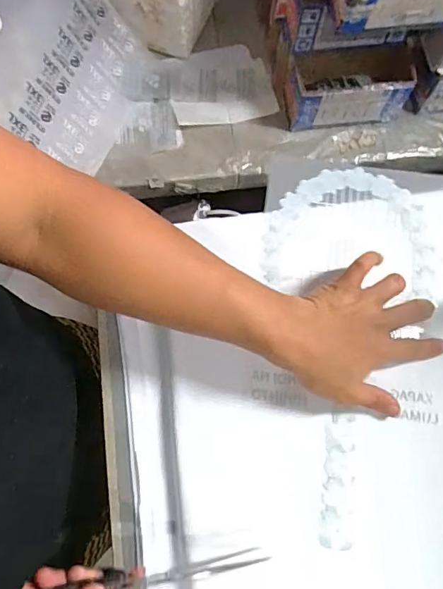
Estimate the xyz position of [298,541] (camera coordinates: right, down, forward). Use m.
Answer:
(0.067, 0.215, 0.388)

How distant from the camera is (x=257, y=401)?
1.384 ft

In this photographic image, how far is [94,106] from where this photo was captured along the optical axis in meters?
0.623

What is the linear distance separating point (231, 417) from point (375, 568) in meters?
0.177

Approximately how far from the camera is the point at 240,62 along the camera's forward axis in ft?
2.241

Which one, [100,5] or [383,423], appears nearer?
[383,423]

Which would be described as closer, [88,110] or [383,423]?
[383,423]

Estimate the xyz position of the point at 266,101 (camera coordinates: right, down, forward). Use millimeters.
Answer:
(65, -280, 667)

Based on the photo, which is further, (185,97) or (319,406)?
(185,97)

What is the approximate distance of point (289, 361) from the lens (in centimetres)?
36.0

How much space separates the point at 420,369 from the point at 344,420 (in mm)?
91

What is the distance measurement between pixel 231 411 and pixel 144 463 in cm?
9.4

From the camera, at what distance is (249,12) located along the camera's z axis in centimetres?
69.7

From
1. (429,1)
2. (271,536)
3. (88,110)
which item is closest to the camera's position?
(271,536)

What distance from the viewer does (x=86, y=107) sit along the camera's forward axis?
2.009ft

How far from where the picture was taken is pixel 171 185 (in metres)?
0.643

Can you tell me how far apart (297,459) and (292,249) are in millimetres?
204

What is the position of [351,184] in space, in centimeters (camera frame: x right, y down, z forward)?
(13.9, -11.6, 48.7)

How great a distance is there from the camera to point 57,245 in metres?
0.299

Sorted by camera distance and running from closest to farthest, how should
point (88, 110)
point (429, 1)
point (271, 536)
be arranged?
point (271, 536), point (429, 1), point (88, 110)

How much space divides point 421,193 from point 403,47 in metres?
0.258

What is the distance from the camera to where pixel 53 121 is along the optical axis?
1.859 feet

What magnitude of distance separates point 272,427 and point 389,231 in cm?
23.4
